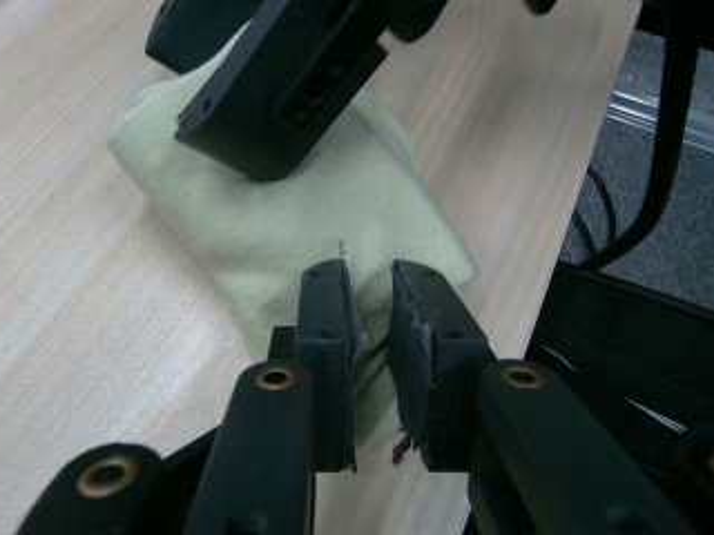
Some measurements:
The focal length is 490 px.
Q1. Say how far pixel 280,255 is from pixel 648,101. (in cm)
A1. 93 centimetres.

Q2. What's the z-distance of pixel 280,255 from the camera in cm?
A2. 10 centimetres.

Q3. Of the two, pixel 273,388 and pixel 197,250, which is closest to the camera?
A3. Pixel 273,388.

